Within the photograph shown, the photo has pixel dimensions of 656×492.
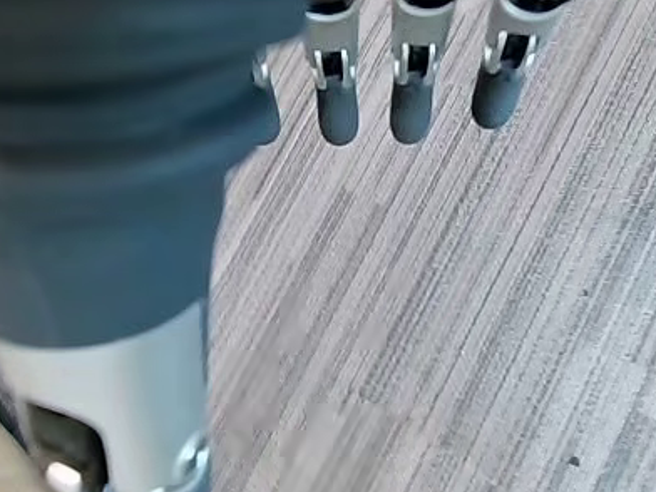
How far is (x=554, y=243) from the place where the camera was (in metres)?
0.604

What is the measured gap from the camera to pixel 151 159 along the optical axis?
44mm

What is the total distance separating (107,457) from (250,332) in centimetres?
70.5

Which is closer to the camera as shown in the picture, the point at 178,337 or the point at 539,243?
the point at 178,337

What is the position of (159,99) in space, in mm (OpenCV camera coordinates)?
(-14, -12, 42)

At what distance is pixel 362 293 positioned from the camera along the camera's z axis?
692 mm

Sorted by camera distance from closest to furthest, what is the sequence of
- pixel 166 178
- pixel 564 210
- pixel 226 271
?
pixel 166 178
pixel 564 210
pixel 226 271

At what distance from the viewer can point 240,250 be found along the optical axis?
814mm

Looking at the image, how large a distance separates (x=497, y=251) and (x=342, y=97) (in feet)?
1.632

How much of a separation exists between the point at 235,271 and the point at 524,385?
1.430 feet

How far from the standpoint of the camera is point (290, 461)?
671mm

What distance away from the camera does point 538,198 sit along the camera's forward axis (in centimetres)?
62.7

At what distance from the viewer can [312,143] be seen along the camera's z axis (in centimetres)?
81.3

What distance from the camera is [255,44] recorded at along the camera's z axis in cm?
4.8

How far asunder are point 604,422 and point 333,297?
0.336m

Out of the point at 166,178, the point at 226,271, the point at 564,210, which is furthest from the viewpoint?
the point at 226,271

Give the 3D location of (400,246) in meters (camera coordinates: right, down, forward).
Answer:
(0.095, 0.001, 0.688)

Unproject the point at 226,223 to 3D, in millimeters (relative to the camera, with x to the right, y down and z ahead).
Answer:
(-164, -37, 844)

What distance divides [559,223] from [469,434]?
0.845 feet

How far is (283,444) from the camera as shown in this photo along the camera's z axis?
68.2 cm

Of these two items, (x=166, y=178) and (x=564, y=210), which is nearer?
(x=166, y=178)

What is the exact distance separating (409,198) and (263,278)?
0.243 metres
